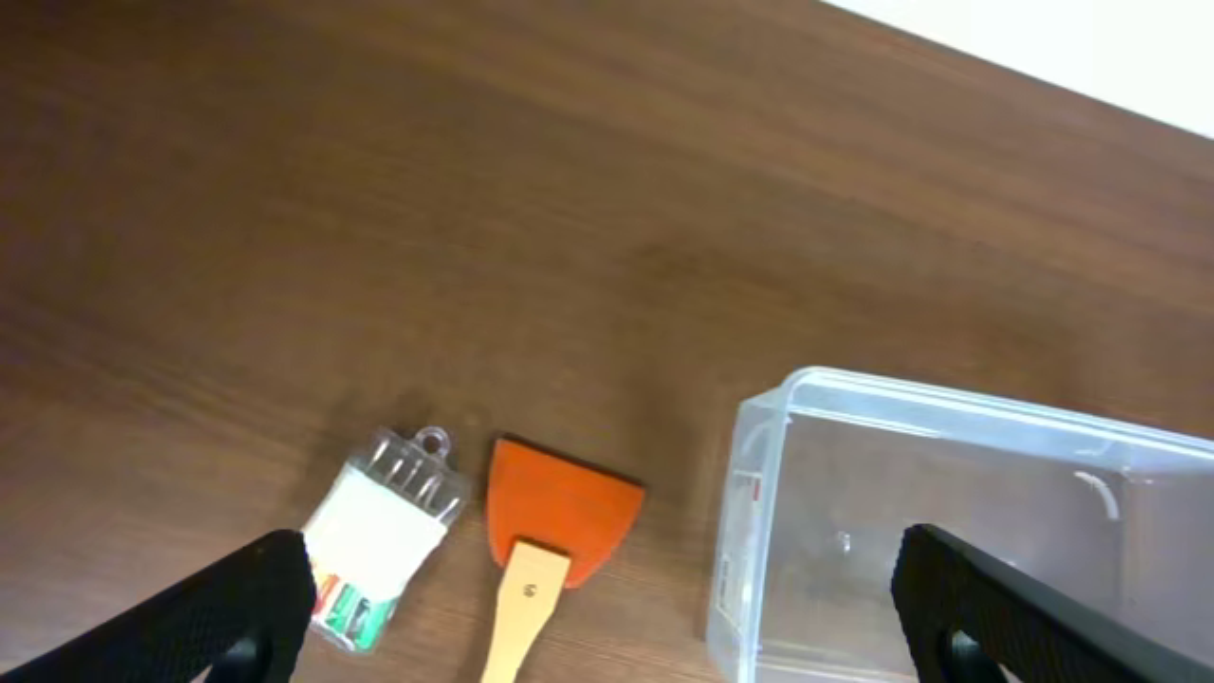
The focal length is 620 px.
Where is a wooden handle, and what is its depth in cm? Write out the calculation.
Pixel: (537, 568)
Edge pixels: (498, 610), (543, 625)
Apparent span = √((543 − 498)² + (625 − 610)²) = 47 px
True span ≈ 2.7 cm
Distance = focal length × true span ÷ apparent span = 620 × 2.7 ÷ 47 = 35.6 cm
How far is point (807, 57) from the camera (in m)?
0.452
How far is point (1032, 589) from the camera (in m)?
0.071
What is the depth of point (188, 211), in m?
0.379
